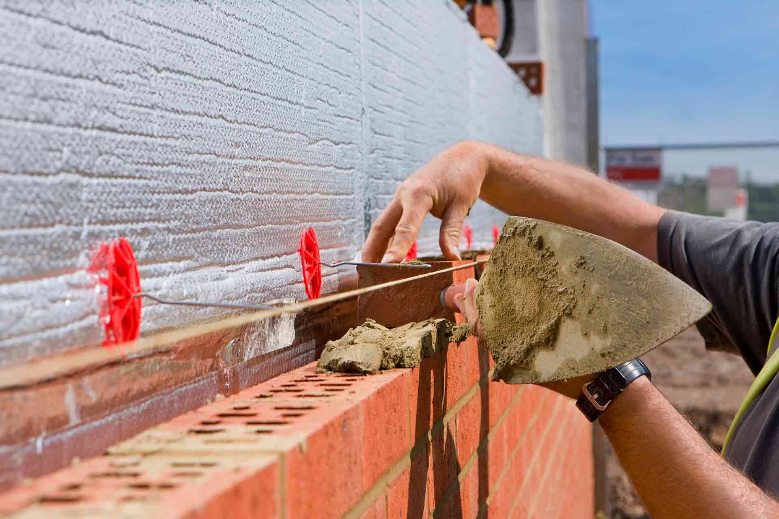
Input: Roughly how long would you say the wristwatch at (609, 387) is? Write numbers in words.
Output: six centimetres
Input: The red plastic wall tie disc at (118, 291), length end to end? Write numbers in words.
Output: six centimetres
Input: Do you think the wristwatch at (609, 387) or the red plastic wall tie disc at (118, 291) is closer to the camera?
Output: the red plastic wall tie disc
Input: What's the z-distance of the red brick at (384, 429) from the camera? Write numbers in words.
Output: seventy centimetres
